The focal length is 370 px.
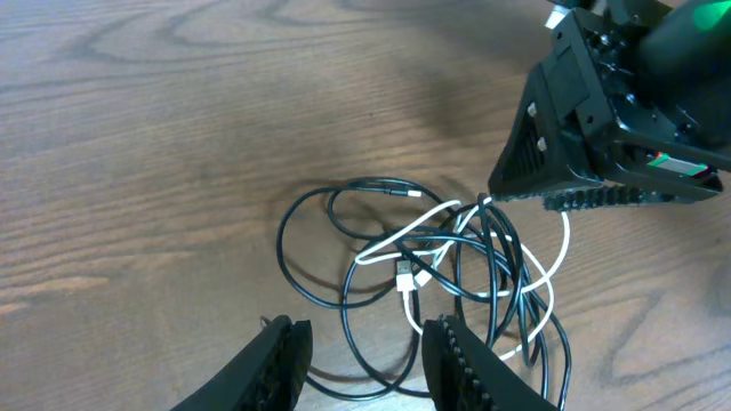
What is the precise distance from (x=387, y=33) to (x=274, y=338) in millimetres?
423

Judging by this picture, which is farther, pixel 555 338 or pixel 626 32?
pixel 555 338

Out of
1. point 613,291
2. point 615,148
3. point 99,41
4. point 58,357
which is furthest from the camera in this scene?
point 99,41

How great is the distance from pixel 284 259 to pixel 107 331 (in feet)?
0.50

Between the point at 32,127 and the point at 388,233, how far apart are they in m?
0.36

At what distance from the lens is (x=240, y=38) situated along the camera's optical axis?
41.0 cm

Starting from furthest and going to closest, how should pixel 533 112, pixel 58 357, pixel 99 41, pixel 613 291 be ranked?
pixel 99 41
pixel 613 291
pixel 58 357
pixel 533 112

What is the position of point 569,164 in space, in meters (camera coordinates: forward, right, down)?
(0.153, 0.083, -0.017)

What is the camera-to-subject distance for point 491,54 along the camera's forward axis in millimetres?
437

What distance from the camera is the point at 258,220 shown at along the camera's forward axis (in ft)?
1.13

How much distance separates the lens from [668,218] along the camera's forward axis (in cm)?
38.6

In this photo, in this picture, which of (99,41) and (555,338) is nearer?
(555,338)

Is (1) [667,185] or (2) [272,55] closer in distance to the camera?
(1) [667,185]

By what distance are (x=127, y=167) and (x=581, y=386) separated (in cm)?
46.0

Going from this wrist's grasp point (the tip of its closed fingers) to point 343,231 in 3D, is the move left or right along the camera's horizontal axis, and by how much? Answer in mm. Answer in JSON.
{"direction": "left", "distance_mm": 22}

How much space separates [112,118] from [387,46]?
0.981 ft

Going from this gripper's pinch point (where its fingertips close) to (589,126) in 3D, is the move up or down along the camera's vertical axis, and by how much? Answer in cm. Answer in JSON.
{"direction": "up", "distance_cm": 6.4}

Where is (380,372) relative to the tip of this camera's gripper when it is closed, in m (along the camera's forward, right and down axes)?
(0.216, 0.011, 0.107)

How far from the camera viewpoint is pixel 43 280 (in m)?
0.31

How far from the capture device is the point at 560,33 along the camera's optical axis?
161 millimetres

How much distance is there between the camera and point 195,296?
12.46 inches

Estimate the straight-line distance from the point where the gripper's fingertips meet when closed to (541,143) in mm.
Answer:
132

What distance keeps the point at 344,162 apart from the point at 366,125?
0.163ft

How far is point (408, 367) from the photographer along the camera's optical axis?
31.3 cm

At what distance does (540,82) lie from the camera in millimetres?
175

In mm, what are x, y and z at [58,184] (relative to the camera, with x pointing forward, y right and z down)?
(337, -284, -20)

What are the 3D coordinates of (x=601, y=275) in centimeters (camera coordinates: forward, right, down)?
(35.8, 22.7, 6.8)
